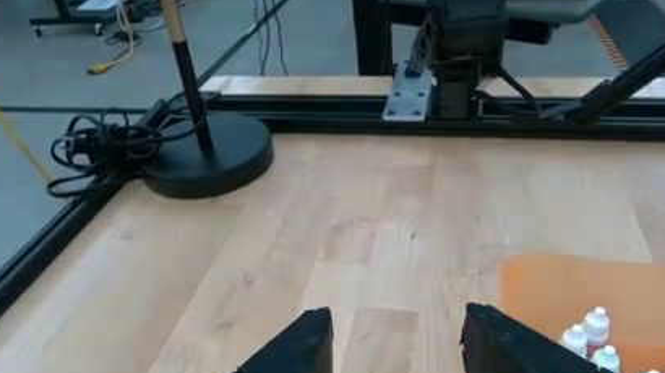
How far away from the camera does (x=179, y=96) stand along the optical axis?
63.8cm

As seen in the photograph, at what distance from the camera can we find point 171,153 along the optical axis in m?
0.60

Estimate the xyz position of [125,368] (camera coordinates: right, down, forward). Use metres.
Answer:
(-0.153, 0.135, 0.382)

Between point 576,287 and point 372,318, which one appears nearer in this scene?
point 576,287

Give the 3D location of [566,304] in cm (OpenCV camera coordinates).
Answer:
(15.9, 8.0, 34.5)

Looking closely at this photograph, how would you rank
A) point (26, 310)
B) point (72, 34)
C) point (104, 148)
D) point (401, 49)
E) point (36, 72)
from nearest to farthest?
point (26, 310), point (104, 148), point (401, 49), point (36, 72), point (72, 34)

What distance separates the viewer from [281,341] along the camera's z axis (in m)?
0.09

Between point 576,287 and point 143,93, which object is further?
point 143,93

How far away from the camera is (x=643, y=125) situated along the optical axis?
578mm

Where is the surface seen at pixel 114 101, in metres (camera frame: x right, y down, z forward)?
(-1.295, -0.501, 3.192)

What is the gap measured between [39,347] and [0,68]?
4.24 metres

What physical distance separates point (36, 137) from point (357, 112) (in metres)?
2.76

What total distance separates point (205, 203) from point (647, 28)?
3.46m

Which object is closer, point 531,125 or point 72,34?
point 531,125

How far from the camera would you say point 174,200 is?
57.0 cm

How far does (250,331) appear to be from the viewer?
1.320 feet

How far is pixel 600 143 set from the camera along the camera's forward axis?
589mm

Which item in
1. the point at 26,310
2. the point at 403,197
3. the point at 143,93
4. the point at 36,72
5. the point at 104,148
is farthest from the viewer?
the point at 36,72

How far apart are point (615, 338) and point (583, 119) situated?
314mm

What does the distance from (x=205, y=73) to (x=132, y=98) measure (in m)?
0.47

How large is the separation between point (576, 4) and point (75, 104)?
3.06 m

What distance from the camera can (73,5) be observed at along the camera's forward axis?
4.79 meters

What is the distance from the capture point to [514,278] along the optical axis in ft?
1.14
